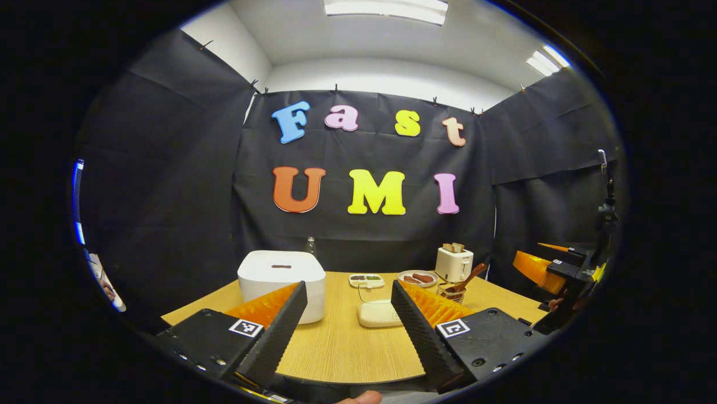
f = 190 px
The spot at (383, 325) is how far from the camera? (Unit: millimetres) 391 mm
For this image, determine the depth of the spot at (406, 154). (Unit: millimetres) 1130 mm
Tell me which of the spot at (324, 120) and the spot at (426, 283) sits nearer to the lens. the spot at (426, 283)
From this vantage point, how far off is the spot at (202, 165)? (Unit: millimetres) 688 mm
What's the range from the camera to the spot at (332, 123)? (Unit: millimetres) 1101 mm
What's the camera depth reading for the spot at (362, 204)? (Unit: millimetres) 1069 mm
